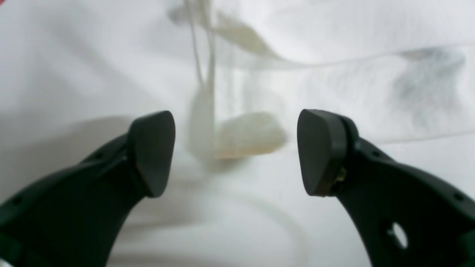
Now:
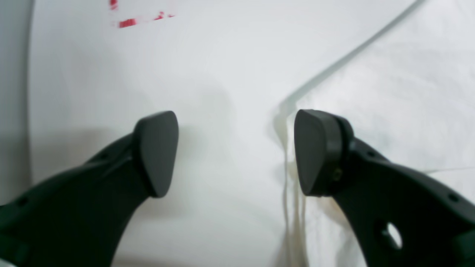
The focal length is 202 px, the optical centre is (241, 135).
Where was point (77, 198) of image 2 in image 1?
on the gripper
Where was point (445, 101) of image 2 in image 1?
[411, 39]
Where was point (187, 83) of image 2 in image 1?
[77, 59]
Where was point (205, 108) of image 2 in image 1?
[110, 90]
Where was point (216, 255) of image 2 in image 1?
[167, 257]
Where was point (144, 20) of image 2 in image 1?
out of view
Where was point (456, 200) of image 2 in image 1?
on the gripper
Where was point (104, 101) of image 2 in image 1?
out of view
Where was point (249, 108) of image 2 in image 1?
[165, 83]
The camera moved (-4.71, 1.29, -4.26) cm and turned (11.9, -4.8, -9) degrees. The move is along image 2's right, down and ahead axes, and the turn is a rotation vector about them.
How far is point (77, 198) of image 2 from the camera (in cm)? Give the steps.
Same point in image 1: it moves with the camera, so can't triangulate
Estimated depth ≈ 5.8 cm
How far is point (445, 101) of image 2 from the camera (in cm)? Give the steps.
Same point in image 1: (411, 39)
Lens distortion: small
With the camera's turn undone = (411, 39) rotated by (-11.9, 4.8, 9) degrees = (440, 110)
Parallax in y = 110 - 101 = 9 px, too small to triangulate
Estimated depth ≈ 16.4 cm
